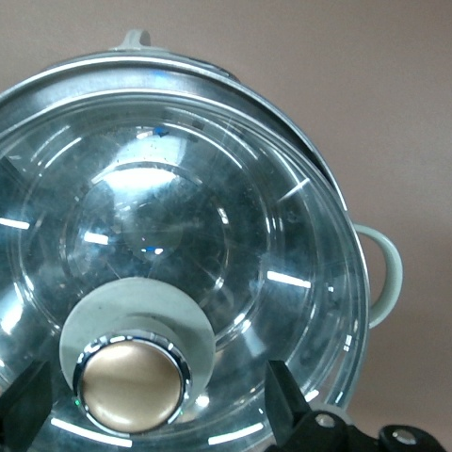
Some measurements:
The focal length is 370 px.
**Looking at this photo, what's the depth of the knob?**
13 centimeters

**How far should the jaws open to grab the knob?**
6 centimeters

